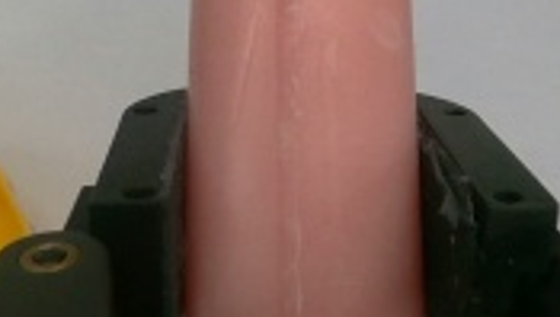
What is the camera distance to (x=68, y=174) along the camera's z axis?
229 mm

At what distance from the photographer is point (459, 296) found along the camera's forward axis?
8.2cm

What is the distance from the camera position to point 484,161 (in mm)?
87

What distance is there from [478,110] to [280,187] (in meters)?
0.18

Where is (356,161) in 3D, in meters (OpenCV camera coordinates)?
(0.009, 0.000, 0.087)

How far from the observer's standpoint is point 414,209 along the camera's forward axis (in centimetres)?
9.2

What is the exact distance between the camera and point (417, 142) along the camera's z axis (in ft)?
0.32

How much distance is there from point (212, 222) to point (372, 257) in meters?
0.02

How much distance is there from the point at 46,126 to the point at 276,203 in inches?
6.70

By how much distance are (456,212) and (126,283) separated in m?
0.04

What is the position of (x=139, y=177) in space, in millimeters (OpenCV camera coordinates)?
(-17, 2, 83)

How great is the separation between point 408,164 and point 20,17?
0.650 ft

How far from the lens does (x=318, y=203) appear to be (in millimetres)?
84

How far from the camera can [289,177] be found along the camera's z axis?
0.09m

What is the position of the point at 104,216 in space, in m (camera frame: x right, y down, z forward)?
(-0.020, 0.007, 0.078)

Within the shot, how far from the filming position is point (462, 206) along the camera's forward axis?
82mm

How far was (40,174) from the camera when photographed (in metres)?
0.23
